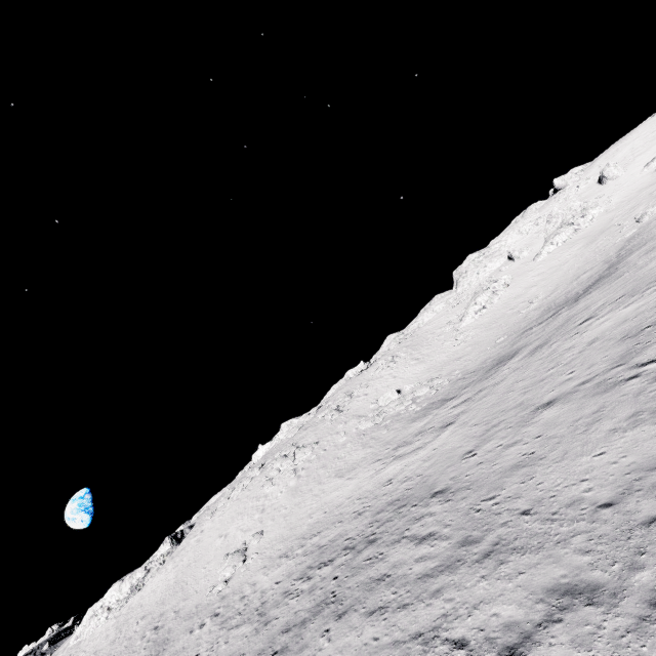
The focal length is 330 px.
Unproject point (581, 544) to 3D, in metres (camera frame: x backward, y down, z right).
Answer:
(-7.98, 5.28, 6.18)

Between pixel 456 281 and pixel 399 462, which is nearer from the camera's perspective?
pixel 399 462

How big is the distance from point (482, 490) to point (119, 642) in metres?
34.3

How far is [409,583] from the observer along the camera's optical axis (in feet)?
35.4

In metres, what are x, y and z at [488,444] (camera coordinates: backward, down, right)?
(-15.91, 5.64, 7.78)

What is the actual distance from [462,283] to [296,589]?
60836mm

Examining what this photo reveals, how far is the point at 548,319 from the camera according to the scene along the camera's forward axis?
1187 inches

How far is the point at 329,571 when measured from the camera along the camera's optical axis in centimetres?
1566

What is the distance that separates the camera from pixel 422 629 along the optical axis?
8680 mm

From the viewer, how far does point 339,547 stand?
56.7 feet

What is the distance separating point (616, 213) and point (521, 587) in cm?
5390

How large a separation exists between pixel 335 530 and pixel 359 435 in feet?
46.9

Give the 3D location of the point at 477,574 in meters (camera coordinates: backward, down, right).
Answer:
(-9.17, 6.89, 4.17)

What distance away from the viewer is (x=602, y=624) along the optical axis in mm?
6207

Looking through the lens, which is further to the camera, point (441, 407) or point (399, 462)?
point (441, 407)

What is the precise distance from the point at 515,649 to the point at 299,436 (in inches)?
1584

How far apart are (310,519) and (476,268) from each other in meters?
57.5

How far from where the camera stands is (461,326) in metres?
47.9

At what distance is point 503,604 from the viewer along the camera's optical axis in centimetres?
787

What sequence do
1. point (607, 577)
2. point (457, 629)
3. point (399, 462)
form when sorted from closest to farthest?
point (607, 577)
point (457, 629)
point (399, 462)

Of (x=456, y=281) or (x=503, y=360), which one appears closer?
(x=503, y=360)

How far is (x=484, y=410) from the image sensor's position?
20375 millimetres

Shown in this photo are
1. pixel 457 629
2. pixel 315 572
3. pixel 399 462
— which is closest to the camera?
pixel 457 629
